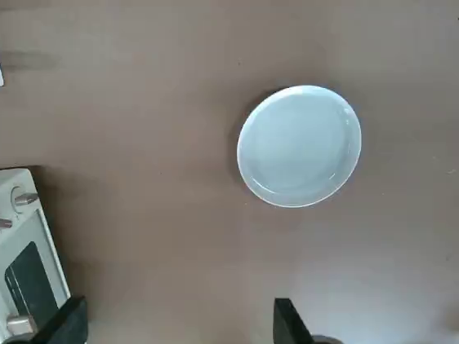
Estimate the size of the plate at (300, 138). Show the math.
Actual size ≈ 18.3 cm
Edge pixels: (238, 146), (360, 146)
Size in the image = 360 - 238 = 122 px
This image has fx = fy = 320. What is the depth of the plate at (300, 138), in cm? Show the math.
Distance from the camera = focal length * actual size / size in the image = 320 * 18.3 / 122 = 48.0 cm
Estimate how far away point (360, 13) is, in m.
0.421
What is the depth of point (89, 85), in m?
0.450
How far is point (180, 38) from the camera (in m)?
0.429
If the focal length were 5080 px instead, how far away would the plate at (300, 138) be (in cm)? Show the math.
Distance from the camera = focal length * actual size / size in the image = 5080 * 18.3 / 122 = 762.0 cm
